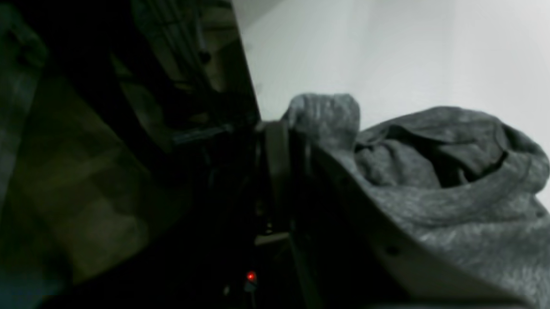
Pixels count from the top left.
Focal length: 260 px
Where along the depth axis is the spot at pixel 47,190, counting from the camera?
1207 mm
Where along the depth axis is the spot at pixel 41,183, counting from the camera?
1225 mm
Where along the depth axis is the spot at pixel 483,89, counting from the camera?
236 mm
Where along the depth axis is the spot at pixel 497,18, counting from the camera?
278 mm
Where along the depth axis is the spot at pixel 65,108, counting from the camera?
1413 mm
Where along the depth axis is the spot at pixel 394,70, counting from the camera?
257 mm
